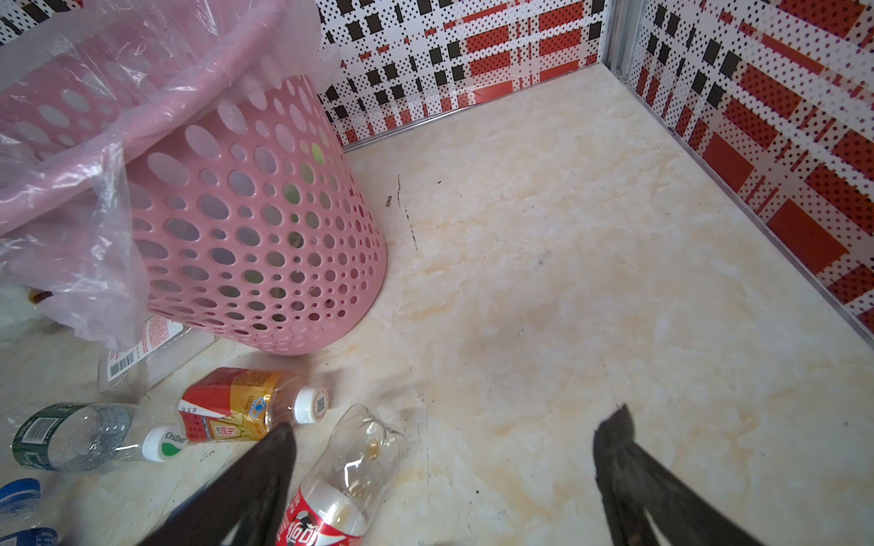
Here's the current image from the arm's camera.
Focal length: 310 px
> which way should the gripper go, right or left, to give the white cap near x=311, y=402 more room? Answer in JSON.
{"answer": "right"}
> Relative to the pink bin near x=259, y=240, is the gripper positioned on the left or the right in this image? Answer in JSON.
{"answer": "right"}
> Compared with the white cap near x=311, y=402, is the pink bin near x=259, y=240 down or up in the picture? Answer in JSON.
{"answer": "up"}
